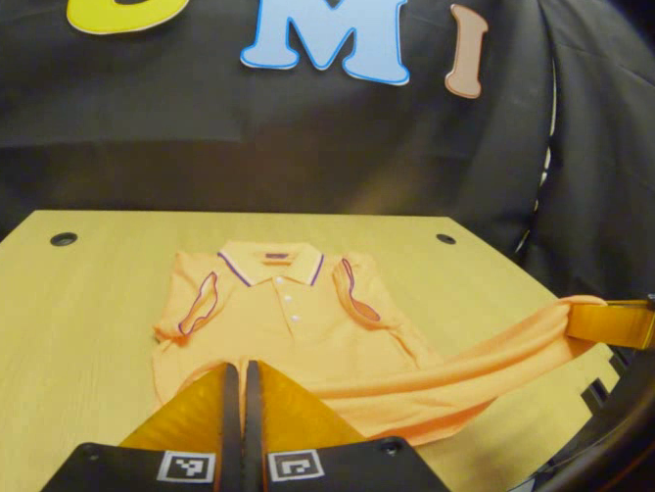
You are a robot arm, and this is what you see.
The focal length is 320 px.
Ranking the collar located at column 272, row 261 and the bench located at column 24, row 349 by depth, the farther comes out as the collar.
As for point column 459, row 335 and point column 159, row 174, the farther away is point column 159, row 174.
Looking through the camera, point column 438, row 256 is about 27.0 in away.
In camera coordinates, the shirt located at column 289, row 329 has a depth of 15.7 in.
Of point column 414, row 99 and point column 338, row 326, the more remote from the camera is point column 414, row 99.
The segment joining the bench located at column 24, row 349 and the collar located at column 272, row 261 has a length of 16.2 in.
